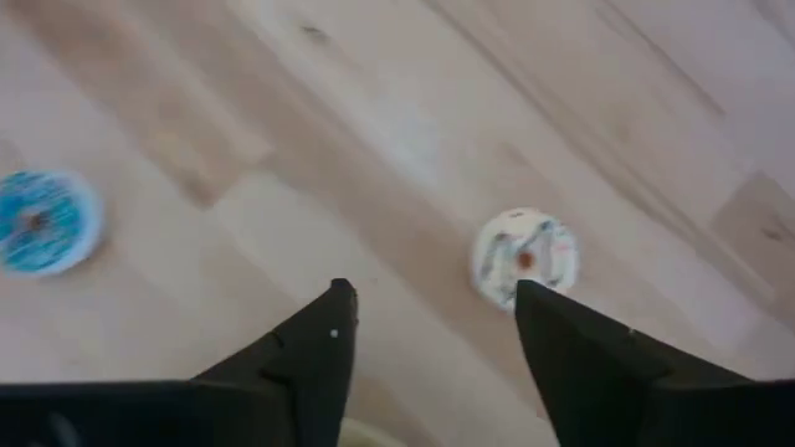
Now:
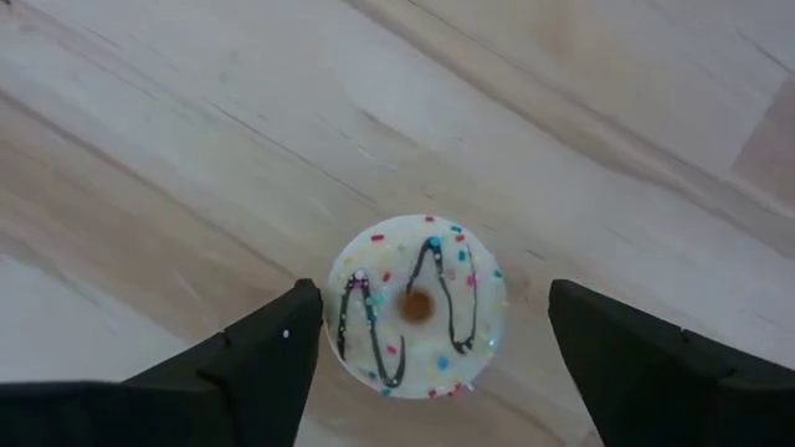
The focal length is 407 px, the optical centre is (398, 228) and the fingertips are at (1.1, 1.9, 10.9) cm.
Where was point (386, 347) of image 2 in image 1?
[509, 276]
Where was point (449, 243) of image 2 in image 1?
[555, 226]
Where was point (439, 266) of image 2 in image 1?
[547, 237]
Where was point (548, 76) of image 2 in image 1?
[615, 147]
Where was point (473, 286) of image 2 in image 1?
[563, 251]
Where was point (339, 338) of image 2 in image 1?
[484, 265]
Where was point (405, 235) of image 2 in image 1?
[531, 217]
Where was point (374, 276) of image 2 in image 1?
[509, 236]
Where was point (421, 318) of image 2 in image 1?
[527, 266]
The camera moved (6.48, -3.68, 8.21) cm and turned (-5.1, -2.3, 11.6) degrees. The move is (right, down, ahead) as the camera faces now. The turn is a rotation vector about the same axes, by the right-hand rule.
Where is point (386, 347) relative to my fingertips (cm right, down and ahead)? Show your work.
Match in image 1: (509, 276)
Lens distortion: small
Corrected for the turn = (509, 276) rotated by (5.1, 2.3, -11.6) degrees = (530, 215)
Disparity in x = 530 - 386 = 144 px
Pixels from centre = 530 - 398 = 132 px
Depth = (focal length · move right - pixels from centre · move ahead) / disparity = (407 · 6.48 - 132 · 8.21) / 144 = (2637.36 - 1083.72) / 144 = 1553.64 / 144 = 10.8 cm
Right of the camera = (x - centre x) · depth / focal length = (386 - 398) · 10.8 / 407 = -0.3 cm
Down from the camera = (y - centre y) · depth / focal length = (347 - 228) · 10.8 / 407 = 3.2 cm
Offset = (right, down, depth) - fingertips = (-0.3, 3.2, 10.8) - (1.1, 1.9, 10.9) = (-1.4, 1.3, -0.1) cm
Would the fingertips close on that exact spot? maybe
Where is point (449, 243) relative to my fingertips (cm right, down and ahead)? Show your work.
Match in image 1: (555, 226)
Lens distortion: small
Corrected for the turn = (555, 226) rotated by (5.1, 2.3, -11.6) degrees = (568, 156)
Disparity in x = 568 - 449 = 119 px
Pixels from centre = 568 - 398 = 170 px
Depth = (focal length · move right - pixels from centre · move ahead) / disparity = (407 · 6.48 - 170 · 8.21) / 119 = (2637.36 - 1395.7) / 119 = 1241.66 / 119 = 10.4 cm
Right of the camera = (x - centre x) · depth / focal length = (449 - 398) · 10.4 / 407 = 1.3 cm
Down from the camera = (y - centre y) · depth / focal length = (243 - 228) · 10.4 / 407 = 0.4 cm
Offset = (right, down, depth) - fingertips = (1.3, 0.4, 10.4) - (1.1, 1.9, 10.9) = (0.2, -1.5, -0.5) cm
Would the fingertips close on that exact spot? maybe
